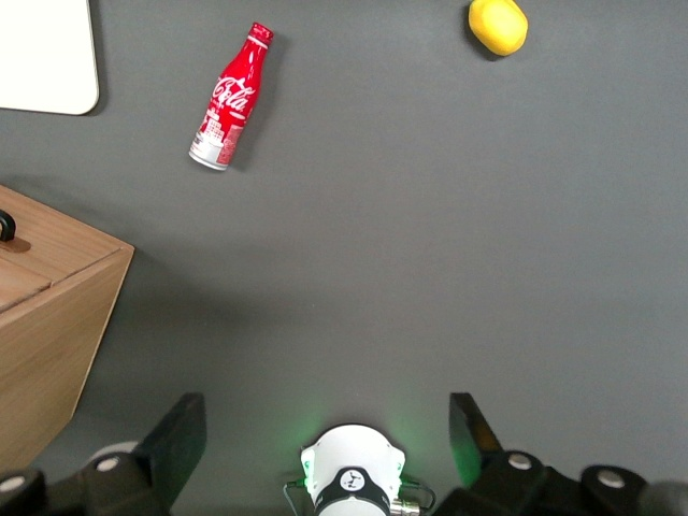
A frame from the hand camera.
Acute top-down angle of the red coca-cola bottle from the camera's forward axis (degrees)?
~27 degrees
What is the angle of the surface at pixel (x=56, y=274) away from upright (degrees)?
~2 degrees
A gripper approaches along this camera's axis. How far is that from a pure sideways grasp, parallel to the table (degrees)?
~71 degrees
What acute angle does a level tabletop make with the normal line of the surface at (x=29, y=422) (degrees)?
~0 degrees
